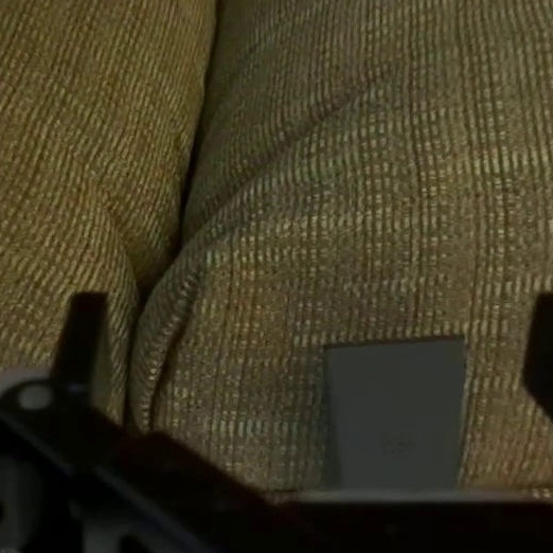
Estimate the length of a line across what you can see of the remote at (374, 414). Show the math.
True size ≈ 4.7 cm
Edge pixels: (327, 414), (463, 414)
Size in pixels = 463 - 327 = 136 px
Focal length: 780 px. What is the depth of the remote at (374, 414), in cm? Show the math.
Depth = focal length × true size / size in pixels = 780 × 4.7 / 136 = 27.0 cm
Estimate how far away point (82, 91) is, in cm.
36.4
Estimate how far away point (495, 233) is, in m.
0.295
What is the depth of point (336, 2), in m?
0.395
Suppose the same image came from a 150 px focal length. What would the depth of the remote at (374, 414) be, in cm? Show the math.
Depth = focal length × true size / size in pixels = 150 × 4.7 / 136 = 5.2 cm
